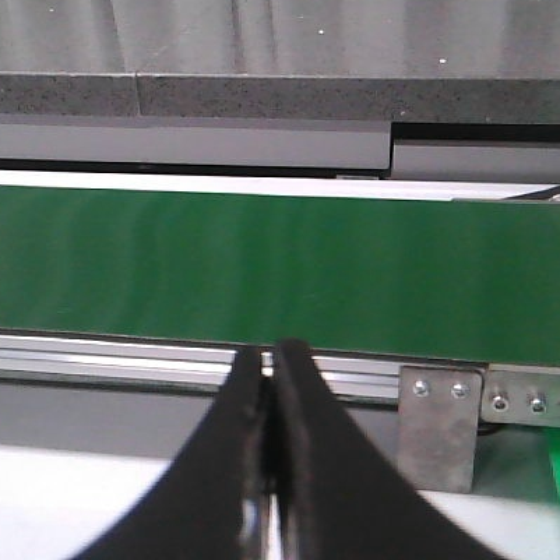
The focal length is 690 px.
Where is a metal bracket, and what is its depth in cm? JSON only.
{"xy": [439, 428], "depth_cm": 29.9}
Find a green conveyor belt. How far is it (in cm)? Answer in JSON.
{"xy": [214, 260], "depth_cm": 36.7}
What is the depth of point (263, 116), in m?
0.59
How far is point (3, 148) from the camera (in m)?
0.65
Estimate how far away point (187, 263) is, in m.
0.36
